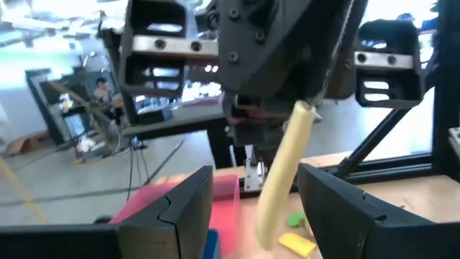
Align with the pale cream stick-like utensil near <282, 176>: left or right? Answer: Going by the photo, right.
